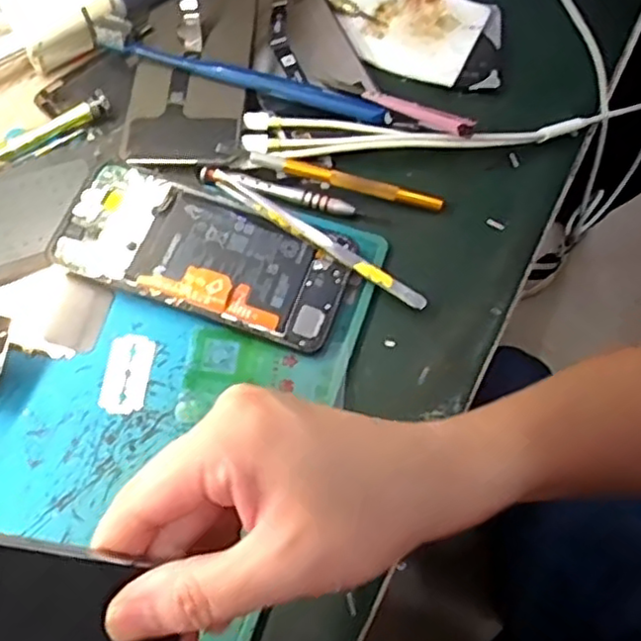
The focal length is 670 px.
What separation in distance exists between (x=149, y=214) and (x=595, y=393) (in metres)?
0.254

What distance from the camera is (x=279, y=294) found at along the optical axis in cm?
36.9

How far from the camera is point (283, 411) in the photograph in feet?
0.754

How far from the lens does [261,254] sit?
1.238ft

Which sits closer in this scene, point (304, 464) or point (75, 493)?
point (304, 464)

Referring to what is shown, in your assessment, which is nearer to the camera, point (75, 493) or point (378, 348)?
point (75, 493)

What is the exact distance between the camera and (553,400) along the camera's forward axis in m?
0.278

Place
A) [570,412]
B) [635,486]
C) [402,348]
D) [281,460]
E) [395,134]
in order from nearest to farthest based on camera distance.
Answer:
[281,460] → [570,412] → [635,486] → [402,348] → [395,134]

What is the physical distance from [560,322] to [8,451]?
1.496m

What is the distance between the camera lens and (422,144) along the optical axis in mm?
404

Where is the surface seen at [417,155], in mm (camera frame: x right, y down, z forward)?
(59, -99, 405)

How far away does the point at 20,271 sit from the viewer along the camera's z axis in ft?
1.233

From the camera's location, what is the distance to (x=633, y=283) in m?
1.480

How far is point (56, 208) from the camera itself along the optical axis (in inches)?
15.50

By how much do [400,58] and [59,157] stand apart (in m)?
0.228

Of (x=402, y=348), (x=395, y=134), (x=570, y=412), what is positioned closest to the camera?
(x=570, y=412)

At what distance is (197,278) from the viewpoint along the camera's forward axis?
14.38 inches

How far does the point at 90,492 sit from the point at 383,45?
0.337 metres

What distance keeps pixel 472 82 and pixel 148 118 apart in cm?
20.9

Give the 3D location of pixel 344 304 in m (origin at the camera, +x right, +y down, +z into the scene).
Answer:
(0.013, -0.009, 0.375)

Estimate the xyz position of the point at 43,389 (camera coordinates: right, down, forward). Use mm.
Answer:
(-147, 36, 358)

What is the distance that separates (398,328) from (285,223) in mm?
86

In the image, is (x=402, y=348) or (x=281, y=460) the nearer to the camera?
(x=281, y=460)
